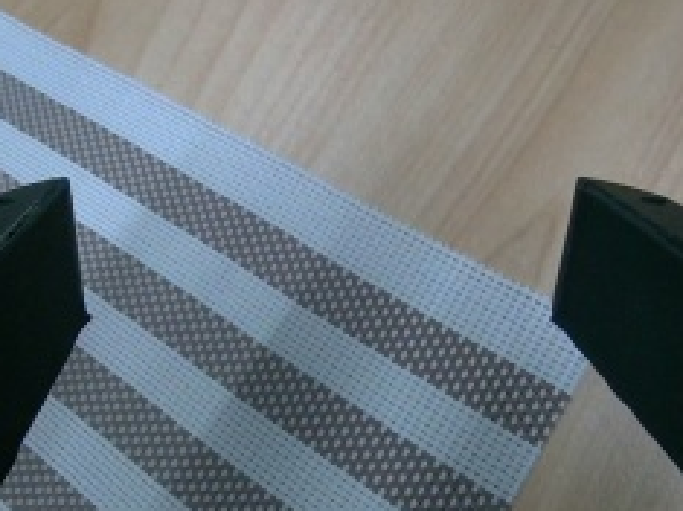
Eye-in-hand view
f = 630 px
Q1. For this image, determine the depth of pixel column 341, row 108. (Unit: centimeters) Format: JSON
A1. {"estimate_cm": 14.7}

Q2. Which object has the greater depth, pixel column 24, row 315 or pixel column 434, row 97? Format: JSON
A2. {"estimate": "pixel column 434, row 97"}

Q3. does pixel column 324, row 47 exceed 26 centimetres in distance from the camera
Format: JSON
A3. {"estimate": false}

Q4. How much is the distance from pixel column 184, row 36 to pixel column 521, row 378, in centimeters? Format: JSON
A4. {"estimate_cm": 11.5}

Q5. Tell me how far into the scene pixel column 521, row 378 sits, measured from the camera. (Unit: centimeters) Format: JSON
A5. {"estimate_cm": 12.3}

